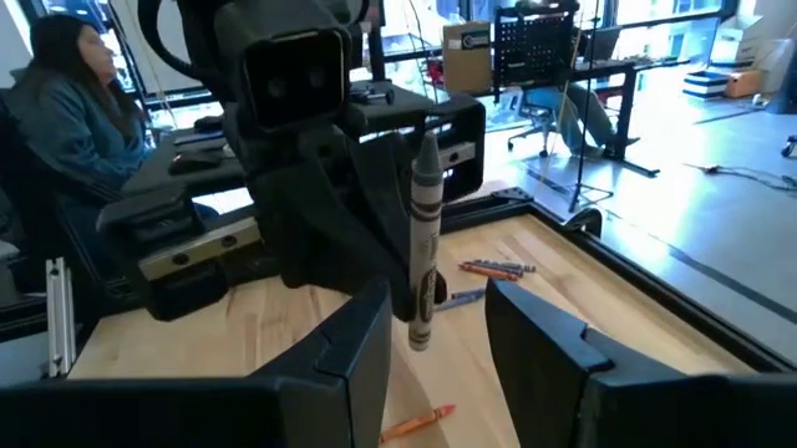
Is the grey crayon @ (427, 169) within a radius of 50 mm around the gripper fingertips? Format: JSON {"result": true}
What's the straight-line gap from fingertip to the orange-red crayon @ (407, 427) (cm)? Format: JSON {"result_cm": 32.9}
